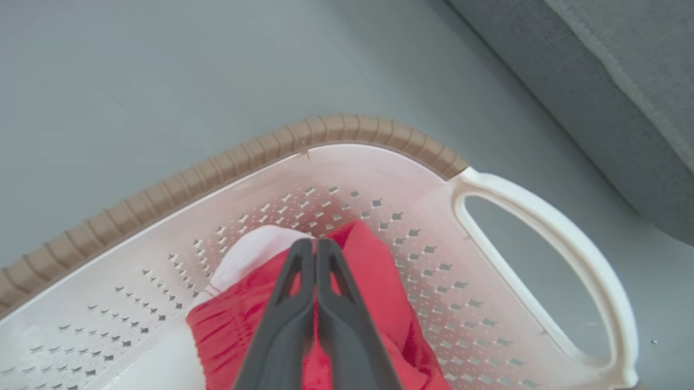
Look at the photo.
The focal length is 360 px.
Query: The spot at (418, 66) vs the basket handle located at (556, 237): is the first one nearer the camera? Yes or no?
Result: no
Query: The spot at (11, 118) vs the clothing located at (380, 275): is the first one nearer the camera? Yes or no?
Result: no
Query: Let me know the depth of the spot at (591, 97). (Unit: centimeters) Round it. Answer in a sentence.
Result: The spot at (591, 97) has a depth from the camera of 31 cm.
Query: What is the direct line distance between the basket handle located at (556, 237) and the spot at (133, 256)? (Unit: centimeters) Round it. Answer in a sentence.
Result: The vector from the basket handle located at (556, 237) to the spot at (133, 256) has a length of 16 cm.
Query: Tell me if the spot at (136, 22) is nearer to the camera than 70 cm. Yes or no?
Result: yes
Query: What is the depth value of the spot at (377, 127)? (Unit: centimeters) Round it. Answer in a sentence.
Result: Along the camera's viewing axis, the spot at (377, 127) is 14 cm out.
